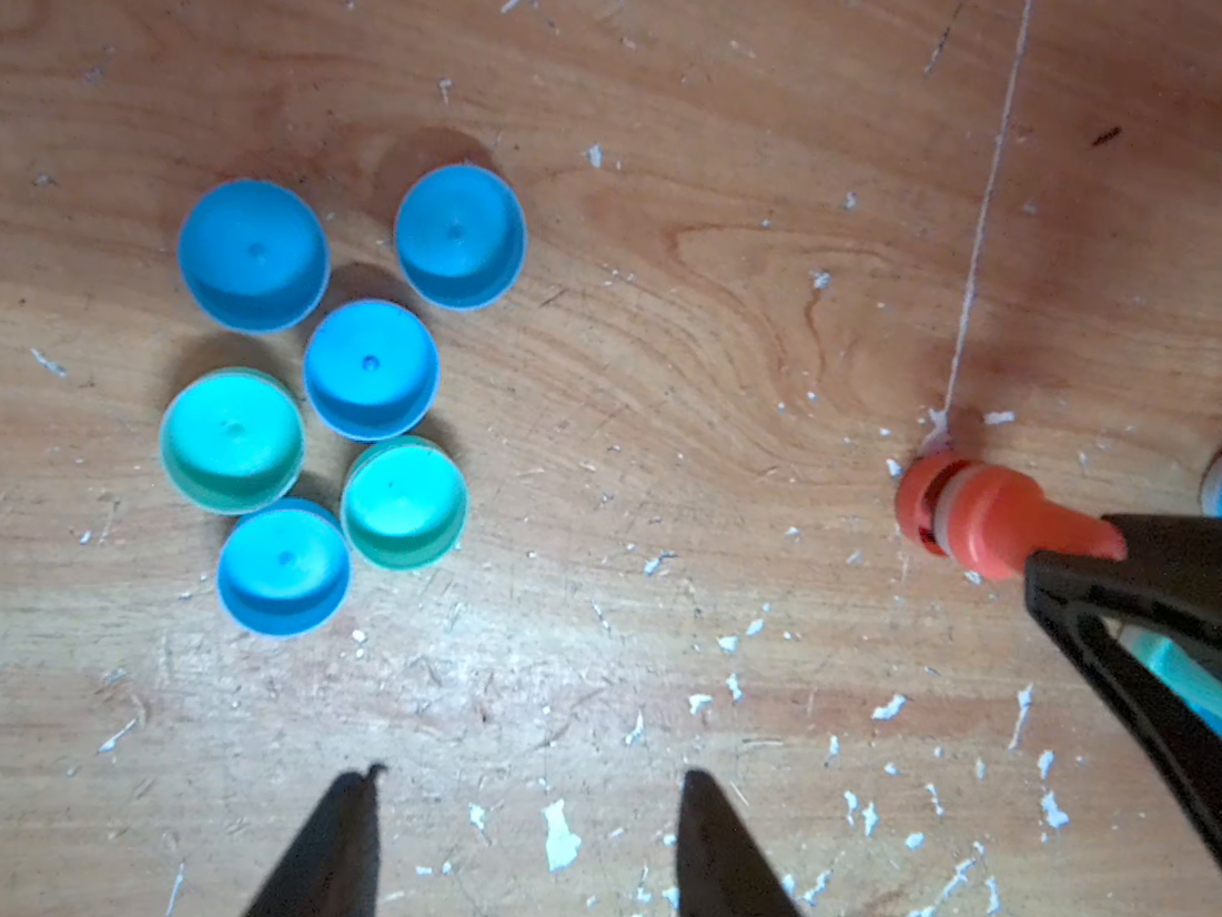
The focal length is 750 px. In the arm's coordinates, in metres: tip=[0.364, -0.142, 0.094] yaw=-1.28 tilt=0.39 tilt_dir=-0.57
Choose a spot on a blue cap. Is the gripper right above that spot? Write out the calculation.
Blue cap: pixel (251, 233)
Spot straight below the gripper: (420, 564)
Error right in the picture ≈ -0.029 m
Error up in the picture ≈ 0.066 m
Picture right, in the arm's axes = (cos(yaw), sin(yaw)) = (cos(-1.28), sin(-1.28)) = (0.287, -0.958)
Picture up, in the arm's axes = (-sin(yaw), cos(yaw)) = (0.958, 0.287)
Move = error right · picture right + error up · picture up = -0.029 · (0.287, -0.958) + 0.066 · (0.958, 0.287) = (0.055, 0.047) m
Goal = tip + move = (0.364, -0.142) + (0.055, 0.047) = (0.419, -0.095) m
Distance to move = √(0.055² + 0.047²) = 0.072 m
Lined up (within 0.02 m)? 0.072 ≥ 0.02, so no
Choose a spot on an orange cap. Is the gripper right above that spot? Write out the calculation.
Orange cap: pixel (976, 511)
Spot straight below the gripper: (420, 564)
Error right in the picture ≈ 0.138 m
Error up in the picture ≈ 0.000 m
Picture right, in the arm's axes = (cos(yaw), sin(yaw)) = (cos(-1.28), sin(-1.28)) = (0.287, -0.958)
Picture up, in the arm's axes = (-sin(yaw), cos(yaw)) = (0.958, 0.287)
Move = error right · picture right + error up · picture up = 0.138 · (0.287, -0.958) + 0.000 · (0.958, 0.287) = (0.040, -0.132) m
Goal = tip + move = (0.364, -0.142) + (0.040, -0.132) = (0.404, -0.274) m
Distance to move = √(0.040² + (-0.132)²) = 0.138 m
Lined up (within 0.02 m)? 0.138 ≥ 0.02, so no
